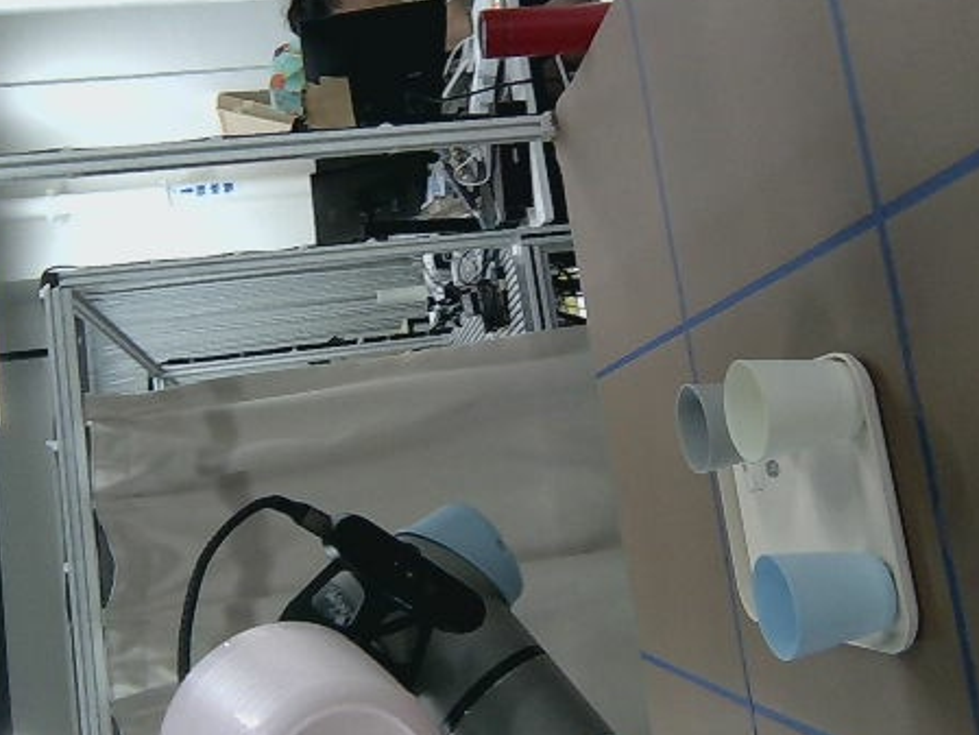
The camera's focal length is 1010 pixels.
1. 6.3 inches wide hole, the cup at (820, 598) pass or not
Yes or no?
Yes.
